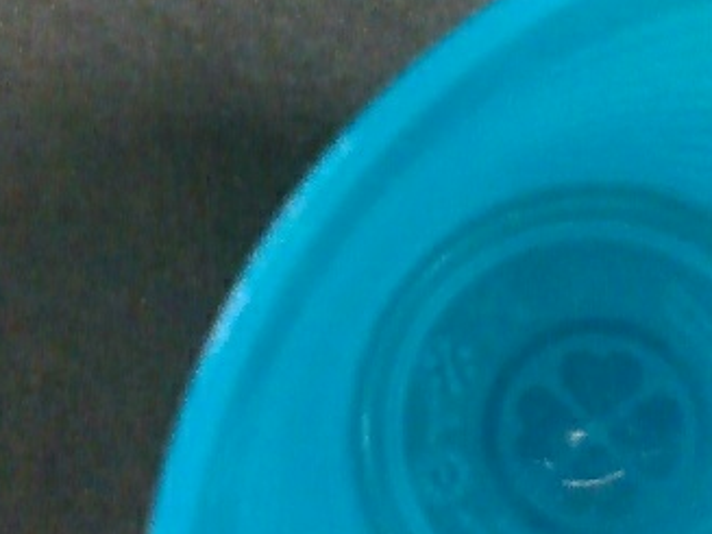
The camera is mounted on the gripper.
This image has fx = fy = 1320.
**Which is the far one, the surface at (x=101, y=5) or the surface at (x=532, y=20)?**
The surface at (x=101, y=5) is deeper.

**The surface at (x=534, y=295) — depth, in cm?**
14.6 cm.

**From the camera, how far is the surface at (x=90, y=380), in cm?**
The surface at (x=90, y=380) sits about 14.6 cm away.

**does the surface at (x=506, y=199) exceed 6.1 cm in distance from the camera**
yep

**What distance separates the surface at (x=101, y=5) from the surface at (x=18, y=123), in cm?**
~1.6 cm

